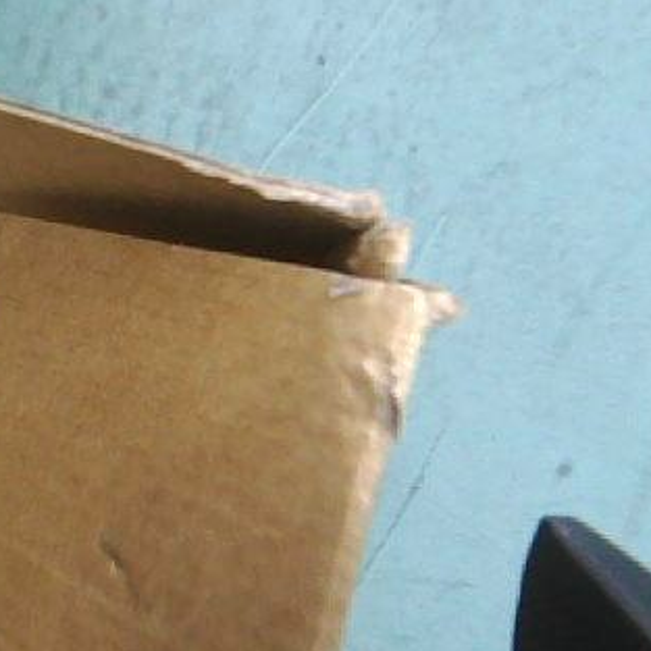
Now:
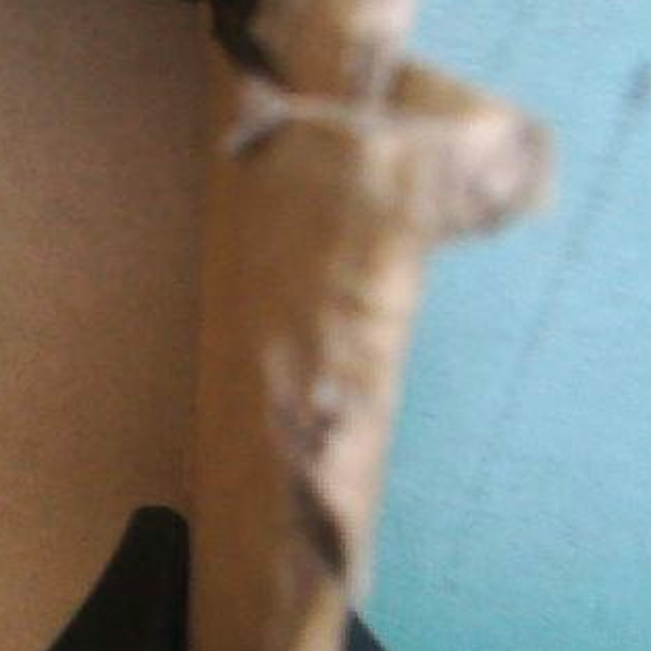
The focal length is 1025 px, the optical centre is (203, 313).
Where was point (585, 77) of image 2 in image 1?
[649, 371]
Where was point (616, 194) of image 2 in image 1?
out of view
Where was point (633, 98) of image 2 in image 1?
out of view
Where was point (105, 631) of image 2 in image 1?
on the gripper
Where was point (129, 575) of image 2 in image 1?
on the gripper
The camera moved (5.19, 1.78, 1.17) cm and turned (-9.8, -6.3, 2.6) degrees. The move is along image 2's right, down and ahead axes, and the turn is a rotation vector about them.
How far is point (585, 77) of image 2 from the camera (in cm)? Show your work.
Match in image 1: (649, 371)
Lens distortion: small
Corrected for the turn = (649, 371) rotated by (9.8, 6.3, -2.6) degrees = (792, 169)
Disparity in x = 792 - 585 = 207 px
Pixels from centre = 792 - 203 = 589 px
Depth = (focal length * move right - pixels from centre * move ahead) / disparity = (1025 * 5.19 - 589 * 1.17) / 207 = (5319.75 - 689.13) / 207 = 4630.62 / 207 = 22.4 cm
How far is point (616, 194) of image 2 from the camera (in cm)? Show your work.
Match in image 1: out of view, so can't triangulate
Estimated depth ≈ 22.8 cm
